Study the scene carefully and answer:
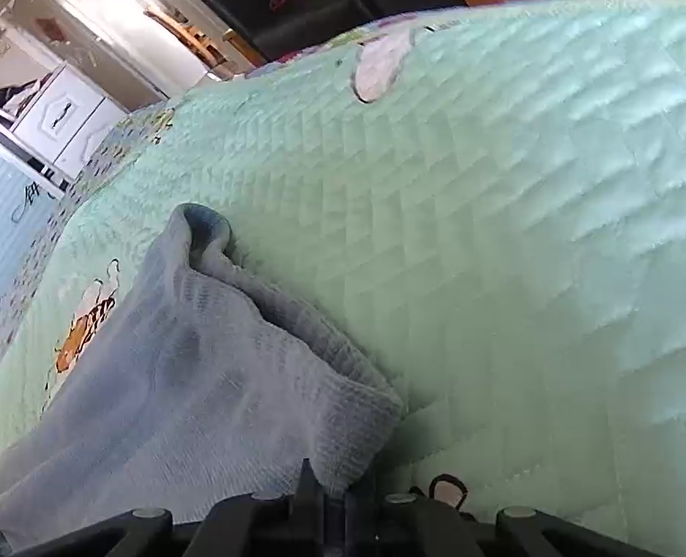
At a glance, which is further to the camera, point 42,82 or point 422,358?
point 42,82

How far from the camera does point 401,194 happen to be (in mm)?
212

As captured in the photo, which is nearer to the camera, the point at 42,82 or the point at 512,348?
the point at 512,348

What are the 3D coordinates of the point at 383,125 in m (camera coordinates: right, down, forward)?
(0.019, -0.073, 0.253)

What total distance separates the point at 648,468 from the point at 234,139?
0.39m

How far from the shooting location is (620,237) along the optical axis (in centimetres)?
13.1

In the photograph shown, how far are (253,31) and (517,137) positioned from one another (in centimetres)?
151.7

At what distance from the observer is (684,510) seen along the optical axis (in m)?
0.09

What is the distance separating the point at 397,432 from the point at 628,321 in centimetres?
6.7

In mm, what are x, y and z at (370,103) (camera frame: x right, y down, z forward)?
(14, -91, 275)

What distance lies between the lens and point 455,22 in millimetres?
257

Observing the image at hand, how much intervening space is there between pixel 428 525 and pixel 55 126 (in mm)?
2427

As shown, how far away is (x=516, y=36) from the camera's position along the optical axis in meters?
0.21

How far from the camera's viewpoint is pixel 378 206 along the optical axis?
219 millimetres

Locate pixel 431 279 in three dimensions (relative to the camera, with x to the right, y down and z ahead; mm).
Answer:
(28, 0, 170)

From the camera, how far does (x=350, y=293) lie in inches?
7.74

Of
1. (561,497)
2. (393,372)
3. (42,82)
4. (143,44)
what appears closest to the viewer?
(561,497)

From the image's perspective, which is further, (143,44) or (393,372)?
(143,44)

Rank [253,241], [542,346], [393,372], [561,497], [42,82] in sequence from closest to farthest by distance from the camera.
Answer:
[561,497]
[542,346]
[393,372]
[253,241]
[42,82]

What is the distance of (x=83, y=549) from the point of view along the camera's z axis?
0.07m

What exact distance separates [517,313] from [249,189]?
0.24 m

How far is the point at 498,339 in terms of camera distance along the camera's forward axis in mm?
141
